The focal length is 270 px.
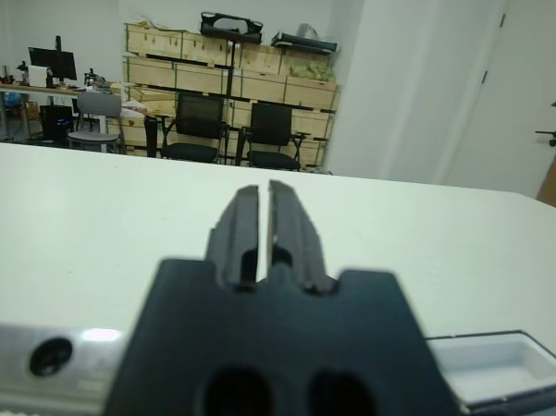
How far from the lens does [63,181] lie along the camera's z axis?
0.400 meters

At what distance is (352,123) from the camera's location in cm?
280.4

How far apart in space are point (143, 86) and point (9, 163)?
9.066ft

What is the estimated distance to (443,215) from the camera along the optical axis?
1.797ft

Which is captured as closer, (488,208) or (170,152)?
(488,208)

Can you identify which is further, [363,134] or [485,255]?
[363,134]

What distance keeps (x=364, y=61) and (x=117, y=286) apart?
2.873m

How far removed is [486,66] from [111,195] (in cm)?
317.9

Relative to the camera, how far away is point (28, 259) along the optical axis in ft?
0.729

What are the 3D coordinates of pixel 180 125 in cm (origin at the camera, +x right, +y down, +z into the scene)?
(-93.1, -79.4, 257.7)

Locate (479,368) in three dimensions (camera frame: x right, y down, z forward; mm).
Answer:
(149, 119, 207)

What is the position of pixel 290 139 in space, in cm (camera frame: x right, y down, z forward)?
(13.2, -71.6, 286.8)

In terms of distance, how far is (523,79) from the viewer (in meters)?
2.154

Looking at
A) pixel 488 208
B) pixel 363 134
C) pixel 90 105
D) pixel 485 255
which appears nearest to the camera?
pixel 485 255

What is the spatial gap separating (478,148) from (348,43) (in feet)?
4.912

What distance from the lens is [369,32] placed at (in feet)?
8.066

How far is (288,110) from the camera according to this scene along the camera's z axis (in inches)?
108.90

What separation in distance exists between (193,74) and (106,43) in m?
1.422

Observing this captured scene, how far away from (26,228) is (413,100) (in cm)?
300.4

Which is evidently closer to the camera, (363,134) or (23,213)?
(23,213)

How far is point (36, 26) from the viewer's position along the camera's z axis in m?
3.076

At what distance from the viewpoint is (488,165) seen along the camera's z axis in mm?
2372

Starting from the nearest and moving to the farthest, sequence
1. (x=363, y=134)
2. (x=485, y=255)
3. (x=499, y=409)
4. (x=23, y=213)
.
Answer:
(x=499, y=409) → (x=23, y=213) → (x=485, y=255) → (x=363, y=134)
